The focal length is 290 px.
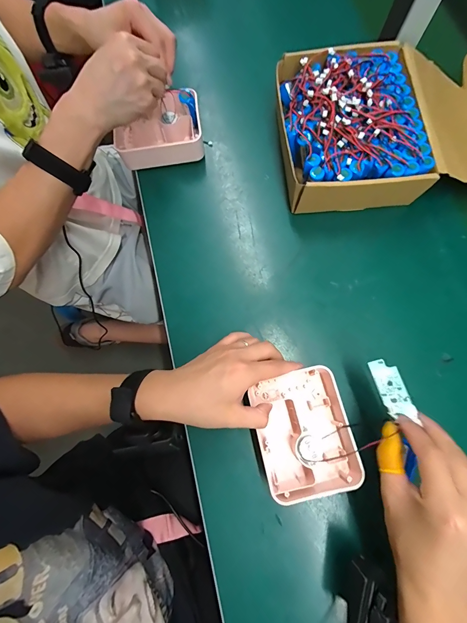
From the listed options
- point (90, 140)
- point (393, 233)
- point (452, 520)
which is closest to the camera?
point (452, 520)

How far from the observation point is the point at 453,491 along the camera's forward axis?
0.728ft

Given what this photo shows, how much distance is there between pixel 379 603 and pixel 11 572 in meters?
0.297

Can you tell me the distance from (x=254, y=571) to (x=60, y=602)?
195 millimetres

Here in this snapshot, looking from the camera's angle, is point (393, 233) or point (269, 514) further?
point (393, 233)

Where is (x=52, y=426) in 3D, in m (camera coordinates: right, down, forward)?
(-0.201, 0.128, 0.326)

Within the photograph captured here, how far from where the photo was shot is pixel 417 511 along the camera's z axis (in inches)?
9.21

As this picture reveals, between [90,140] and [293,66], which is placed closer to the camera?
[90,140]

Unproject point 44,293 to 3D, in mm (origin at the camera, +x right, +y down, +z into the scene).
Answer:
(-354, -34, 549)

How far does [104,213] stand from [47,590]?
54.2 cm

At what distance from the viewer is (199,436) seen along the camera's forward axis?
365 mm

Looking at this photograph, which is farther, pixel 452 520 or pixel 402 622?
pixel 402 622

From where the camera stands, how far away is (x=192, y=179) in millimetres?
455

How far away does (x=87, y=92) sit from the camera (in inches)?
13.69

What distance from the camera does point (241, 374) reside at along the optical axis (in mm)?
300

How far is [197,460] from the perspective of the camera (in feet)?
1.190

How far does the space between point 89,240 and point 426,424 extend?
568 mm

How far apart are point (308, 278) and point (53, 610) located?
410 mm

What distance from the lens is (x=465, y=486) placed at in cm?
22.2

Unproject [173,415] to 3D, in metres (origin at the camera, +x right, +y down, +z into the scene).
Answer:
(-0.060, 0.105, 0.294)

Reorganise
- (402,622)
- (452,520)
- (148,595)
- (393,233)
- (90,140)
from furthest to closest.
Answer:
(393,233) > (90,140) > (148,595) > (402,622) > (452,520)

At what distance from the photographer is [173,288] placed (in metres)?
0.443

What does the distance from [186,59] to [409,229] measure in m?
0.556
